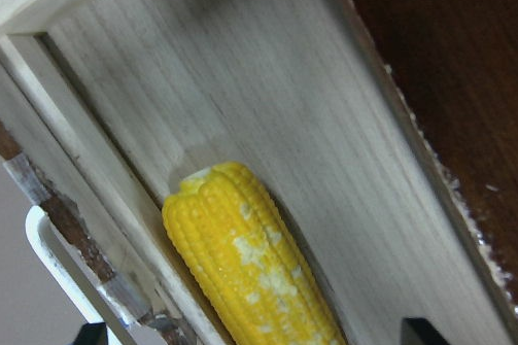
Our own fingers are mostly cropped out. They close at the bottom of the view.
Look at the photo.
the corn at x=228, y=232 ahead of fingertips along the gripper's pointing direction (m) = 0.048
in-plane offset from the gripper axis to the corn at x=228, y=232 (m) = left 0.007, up 0.021
